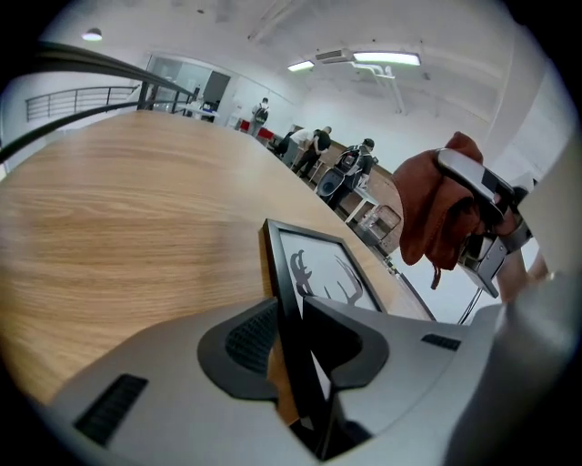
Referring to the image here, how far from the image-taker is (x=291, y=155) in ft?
11.889

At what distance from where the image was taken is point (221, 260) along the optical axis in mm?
123

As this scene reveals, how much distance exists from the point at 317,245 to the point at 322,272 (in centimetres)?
5.3

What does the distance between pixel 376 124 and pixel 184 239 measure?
169.30 inches

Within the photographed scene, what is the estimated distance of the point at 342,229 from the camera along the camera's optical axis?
0.335 meters

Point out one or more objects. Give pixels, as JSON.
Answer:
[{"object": "cloth", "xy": [435, 210]}]

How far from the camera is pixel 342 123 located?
127.58 inches

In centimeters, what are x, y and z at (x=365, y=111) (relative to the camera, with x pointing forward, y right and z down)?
(270.9, 202.6, -318.6)

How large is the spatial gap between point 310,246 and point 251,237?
0.286ft

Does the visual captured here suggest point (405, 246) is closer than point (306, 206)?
Yes

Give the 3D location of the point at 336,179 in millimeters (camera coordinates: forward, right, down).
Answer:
(2178, 804, -859)

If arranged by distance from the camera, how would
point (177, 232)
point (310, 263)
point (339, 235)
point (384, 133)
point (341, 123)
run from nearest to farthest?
point (177, 232)
point (310, 263)
point (339, 235)
point (384, 133)
point (341, 123)

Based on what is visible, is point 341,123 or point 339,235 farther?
point 341,123

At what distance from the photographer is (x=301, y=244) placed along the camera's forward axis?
194 millimetres

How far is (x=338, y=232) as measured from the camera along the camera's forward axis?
31.0 centimetres

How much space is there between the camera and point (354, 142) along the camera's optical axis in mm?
3114

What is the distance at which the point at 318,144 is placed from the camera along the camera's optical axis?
9.589 feet

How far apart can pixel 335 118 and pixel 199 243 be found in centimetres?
492.7
